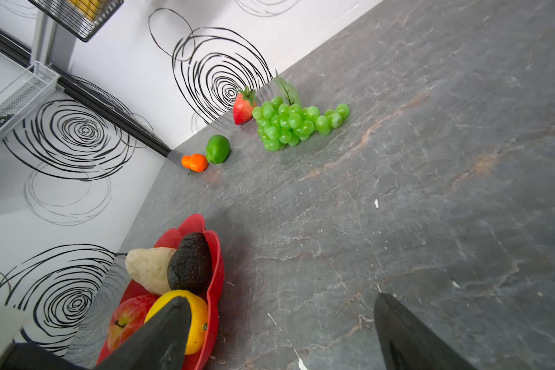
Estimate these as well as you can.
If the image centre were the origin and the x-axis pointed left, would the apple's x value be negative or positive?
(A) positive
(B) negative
(A)
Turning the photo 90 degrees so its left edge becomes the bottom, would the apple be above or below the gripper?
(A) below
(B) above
(A)
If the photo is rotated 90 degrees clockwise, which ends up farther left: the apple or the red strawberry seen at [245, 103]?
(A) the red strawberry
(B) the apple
(B)
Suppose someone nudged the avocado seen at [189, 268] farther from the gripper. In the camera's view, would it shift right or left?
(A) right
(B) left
(B)
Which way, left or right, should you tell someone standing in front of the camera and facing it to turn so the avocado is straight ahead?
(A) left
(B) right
(B)
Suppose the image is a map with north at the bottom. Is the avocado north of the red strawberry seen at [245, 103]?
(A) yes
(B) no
(A)
